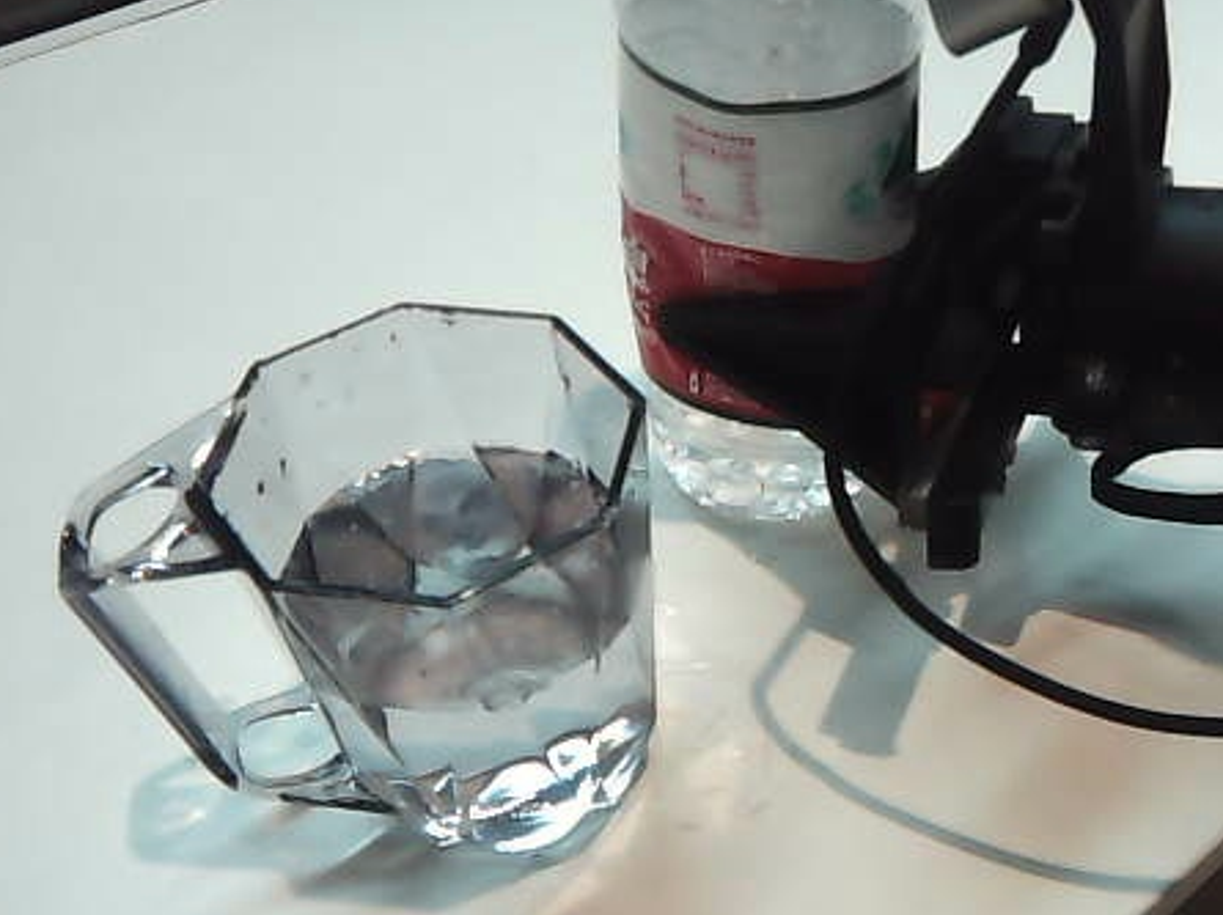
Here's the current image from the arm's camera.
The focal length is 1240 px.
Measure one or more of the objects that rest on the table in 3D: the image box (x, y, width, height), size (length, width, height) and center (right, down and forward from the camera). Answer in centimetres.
1. clear glass mug: [60, 305, 594, 547], [13.1, 7.3, 10.2], [-5.4, 3.5, 27.8] cm

